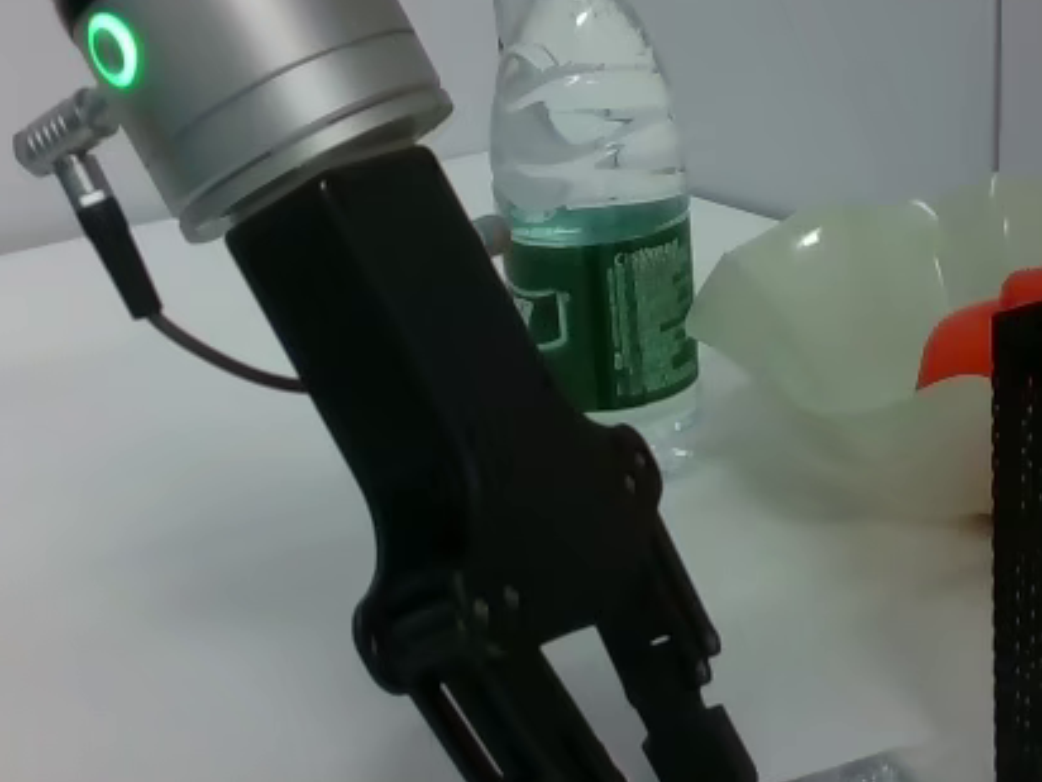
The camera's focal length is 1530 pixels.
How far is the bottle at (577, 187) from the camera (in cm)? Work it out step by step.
Actual span ≈ 5.7 cm
Opposite edges: (496, 198), (684, 174)
Span in pixels = √((684 − 496)² + (198 − 174)²) = 190 px
Distance = focal length × actual span / span in pixels = 1530 × 5.7 / 190 = 45.9 cm
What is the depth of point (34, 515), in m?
0.502
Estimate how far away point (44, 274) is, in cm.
77.3
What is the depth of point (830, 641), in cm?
38.9
